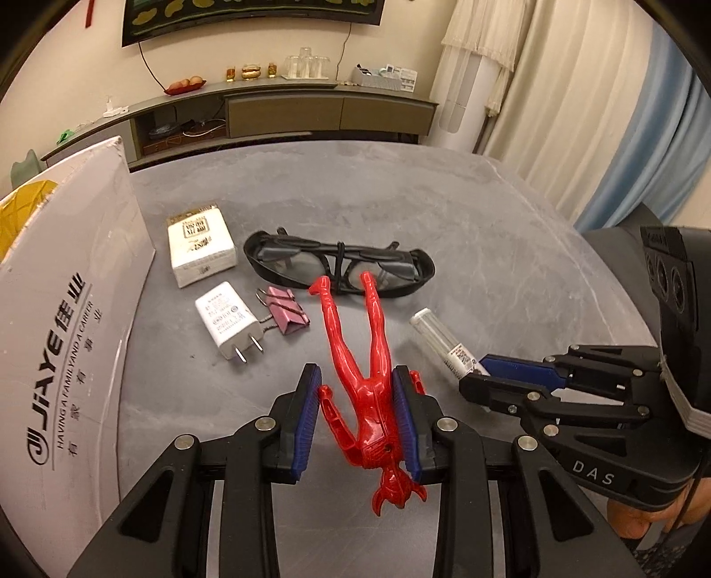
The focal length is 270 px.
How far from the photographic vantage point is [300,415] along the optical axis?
8.4 centimetres

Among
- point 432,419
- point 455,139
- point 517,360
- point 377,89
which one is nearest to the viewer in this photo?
point 432,419

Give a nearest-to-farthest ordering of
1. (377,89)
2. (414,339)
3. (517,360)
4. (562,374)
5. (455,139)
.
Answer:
(562,374) → (517,360) → (414,339) → (377,89) → (455,139)

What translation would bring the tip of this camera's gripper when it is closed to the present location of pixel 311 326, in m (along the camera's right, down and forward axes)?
(-0.031, -0.017, 0.059)

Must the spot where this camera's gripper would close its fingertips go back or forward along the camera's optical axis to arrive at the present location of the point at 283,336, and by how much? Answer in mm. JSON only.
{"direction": "forward", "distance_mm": 51}

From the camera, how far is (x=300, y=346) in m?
0.18

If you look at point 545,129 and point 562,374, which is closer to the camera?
point 562,374

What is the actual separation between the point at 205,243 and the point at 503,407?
0.23 metres

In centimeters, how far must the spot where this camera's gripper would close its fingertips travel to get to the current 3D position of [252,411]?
7.0

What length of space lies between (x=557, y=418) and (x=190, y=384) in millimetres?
204

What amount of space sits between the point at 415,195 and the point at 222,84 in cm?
140.4

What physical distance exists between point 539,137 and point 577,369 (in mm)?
1781

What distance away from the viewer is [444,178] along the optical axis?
38.7 centimetres

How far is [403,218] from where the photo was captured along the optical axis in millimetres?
290

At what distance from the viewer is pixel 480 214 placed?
1.101 feet

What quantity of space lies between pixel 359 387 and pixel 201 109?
5.664 feet

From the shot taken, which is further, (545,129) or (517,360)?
(545,129)

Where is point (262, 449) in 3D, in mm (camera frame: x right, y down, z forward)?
(-27, 43, 68)

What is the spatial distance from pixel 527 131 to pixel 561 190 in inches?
17.04

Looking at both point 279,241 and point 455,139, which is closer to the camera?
point 279,241

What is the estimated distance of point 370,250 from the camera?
0.21 meters

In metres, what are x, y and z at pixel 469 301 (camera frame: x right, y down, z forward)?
(0.102, -0.001, 0.229)

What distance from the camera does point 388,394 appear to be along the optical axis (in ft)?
0.37

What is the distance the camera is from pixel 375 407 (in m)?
0.11

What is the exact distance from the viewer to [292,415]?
0.08 metres

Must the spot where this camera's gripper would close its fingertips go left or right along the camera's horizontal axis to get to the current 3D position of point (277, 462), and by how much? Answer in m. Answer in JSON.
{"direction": "left", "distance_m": 0.022}

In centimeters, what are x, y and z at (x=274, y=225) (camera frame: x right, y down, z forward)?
(-7.9, -7.5, 25.2)
